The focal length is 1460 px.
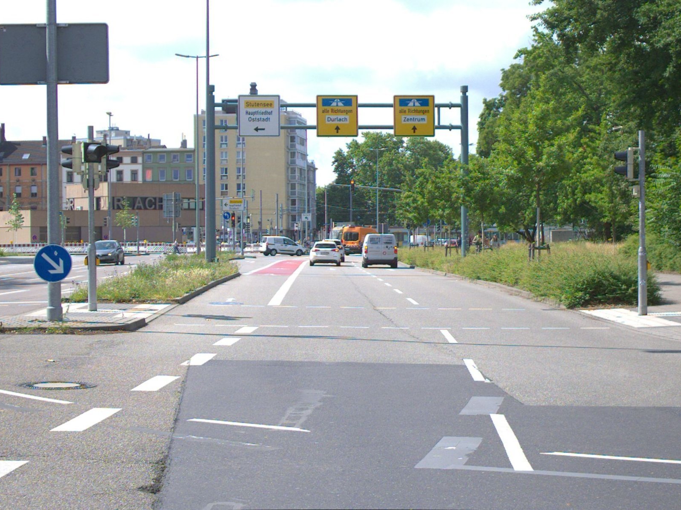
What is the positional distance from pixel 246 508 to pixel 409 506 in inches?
35.7

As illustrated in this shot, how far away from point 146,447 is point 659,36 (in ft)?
144

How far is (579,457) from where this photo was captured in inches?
388

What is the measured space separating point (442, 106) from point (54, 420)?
2006 inches

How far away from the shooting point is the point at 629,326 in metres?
24.2

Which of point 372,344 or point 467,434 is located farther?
point 372,344

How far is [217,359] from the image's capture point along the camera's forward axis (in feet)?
56.8

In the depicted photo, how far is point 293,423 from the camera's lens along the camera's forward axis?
11282 millimetres

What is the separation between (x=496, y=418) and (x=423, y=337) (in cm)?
965

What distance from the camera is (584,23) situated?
49.4 metres

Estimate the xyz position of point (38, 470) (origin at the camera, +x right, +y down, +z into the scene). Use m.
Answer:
(-1.88, 1.33, 9.08)

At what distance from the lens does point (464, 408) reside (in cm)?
1264

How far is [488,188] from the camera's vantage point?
54525 mm

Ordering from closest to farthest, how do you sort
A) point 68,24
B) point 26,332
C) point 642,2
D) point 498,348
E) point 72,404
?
point 72,404 → point 498,348 → point 26,332 → point 68,24 → point 642,2

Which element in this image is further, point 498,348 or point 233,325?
point 233,325

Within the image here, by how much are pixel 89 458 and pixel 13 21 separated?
48.4 feet

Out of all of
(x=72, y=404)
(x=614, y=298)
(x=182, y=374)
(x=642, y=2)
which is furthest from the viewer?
(x=642, y=2)

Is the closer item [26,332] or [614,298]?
[26,332]

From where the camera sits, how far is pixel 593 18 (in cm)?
4854

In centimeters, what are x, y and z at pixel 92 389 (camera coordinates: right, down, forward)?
(-235, 127, 1384)

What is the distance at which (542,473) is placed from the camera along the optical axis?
30.1 ft

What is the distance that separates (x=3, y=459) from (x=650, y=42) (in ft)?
158

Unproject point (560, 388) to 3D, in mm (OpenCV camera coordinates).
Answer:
(2165, 1309, 14352)
